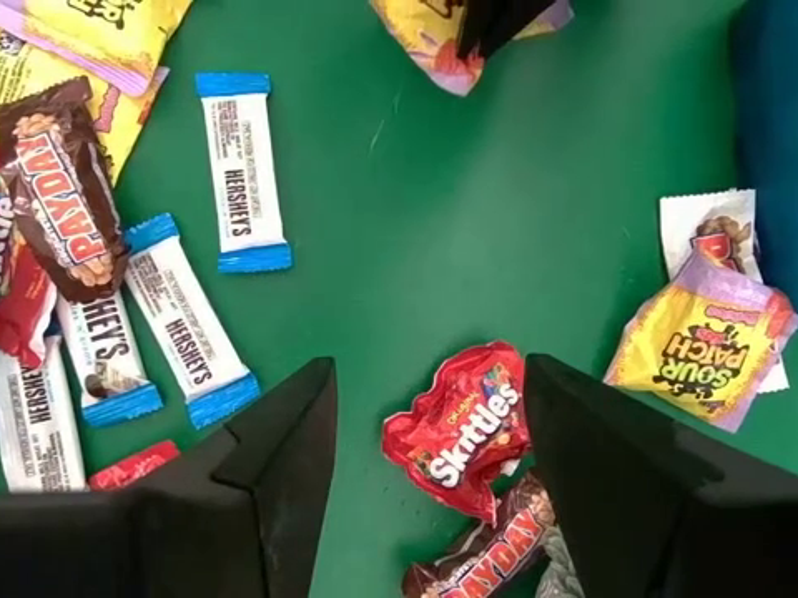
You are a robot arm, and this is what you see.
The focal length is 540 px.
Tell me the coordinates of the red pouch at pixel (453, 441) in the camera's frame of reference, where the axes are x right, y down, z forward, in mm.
[35, 64, 242]
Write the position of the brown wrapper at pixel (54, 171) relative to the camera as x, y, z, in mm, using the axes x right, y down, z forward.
[-130, -51, 218]
